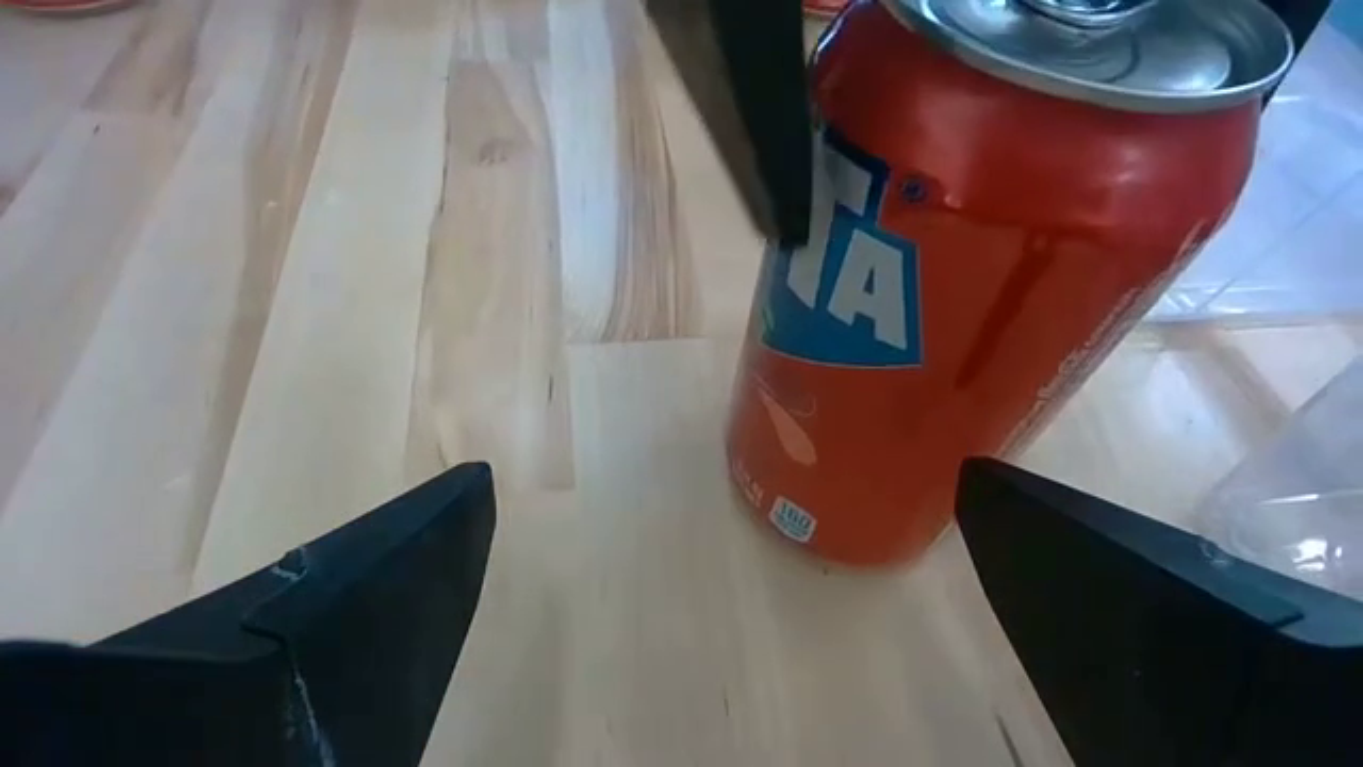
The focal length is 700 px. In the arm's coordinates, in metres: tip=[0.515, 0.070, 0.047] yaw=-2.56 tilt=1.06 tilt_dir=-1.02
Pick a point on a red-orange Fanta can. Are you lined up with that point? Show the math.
Red-orange Fanta can: at (1038, 124)
Spot straight below the gripper: (707, 636)
Offset right in the picture ≈ 0.030 m
Offset up in the picture ≈ 0.022 m
Picture right, in the arm's axes = (cos(yaw), sin(yaw)) = (cos(-2.56), sin(-2.56)) = (-0.836, -0.549)
Picture up, in the arm's axes = (-sin(yaw), cos(yaw)) = (0.549, -0.836)
Move = offset right × picture right + offset up × picture up = 0.030 × (-0.836, -0.549) + 0.022 × (0.549, -0.836) = (-0.013, -0.035) m
New position = tip + move = (0.515, 0.070) + (-0.013, -0.035) = (0.502, 0.035) m
Distance to move = √((-0.013)² + (-0.035)²) = 0.037 m
Lined up (within 0.02 m)? 0.037 ≥ 0.02, so no
